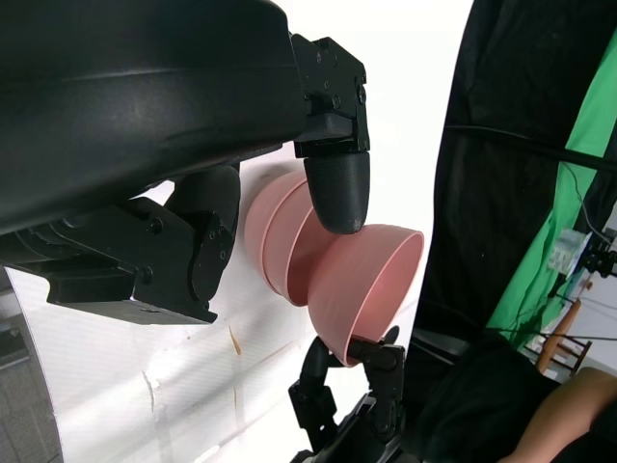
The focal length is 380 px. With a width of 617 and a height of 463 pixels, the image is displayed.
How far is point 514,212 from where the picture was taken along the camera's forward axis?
0.86m

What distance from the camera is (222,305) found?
14.66 inches

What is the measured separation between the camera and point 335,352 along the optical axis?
281 mm

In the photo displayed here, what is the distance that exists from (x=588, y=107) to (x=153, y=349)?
81.2 centimetres

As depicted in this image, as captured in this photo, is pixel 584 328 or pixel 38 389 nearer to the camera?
pixel 38 389

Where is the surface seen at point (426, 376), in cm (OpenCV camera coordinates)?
(27.8, 35.8, 93.9)

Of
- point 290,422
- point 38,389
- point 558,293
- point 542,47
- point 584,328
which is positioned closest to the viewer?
point 290,422

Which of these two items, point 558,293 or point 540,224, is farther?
point 558,293

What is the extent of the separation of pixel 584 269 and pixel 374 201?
4.709 ft

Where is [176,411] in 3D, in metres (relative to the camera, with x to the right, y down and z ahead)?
(-0.139, 0.182, 0.384)

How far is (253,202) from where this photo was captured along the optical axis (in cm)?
34.9

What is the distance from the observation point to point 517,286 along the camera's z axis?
3.055 feet

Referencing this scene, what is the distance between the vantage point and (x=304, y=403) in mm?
303

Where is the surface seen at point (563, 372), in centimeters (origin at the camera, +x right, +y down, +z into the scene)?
(80.7, 45.7, 122.2)

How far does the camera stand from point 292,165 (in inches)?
14.54

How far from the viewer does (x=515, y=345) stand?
109.1cm

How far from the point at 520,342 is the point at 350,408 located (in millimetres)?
679

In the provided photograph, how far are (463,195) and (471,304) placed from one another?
30.4cm

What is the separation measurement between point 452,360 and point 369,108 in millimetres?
744

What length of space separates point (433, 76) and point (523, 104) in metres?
0.40

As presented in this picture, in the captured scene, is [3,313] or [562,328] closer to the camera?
[3,313]

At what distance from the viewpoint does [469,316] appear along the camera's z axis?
1040 millimetres

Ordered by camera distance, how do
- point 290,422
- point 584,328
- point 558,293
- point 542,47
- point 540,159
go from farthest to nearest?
point 584,328 > point 558,293 > point 540,159 > point 542,47 > point 290,422
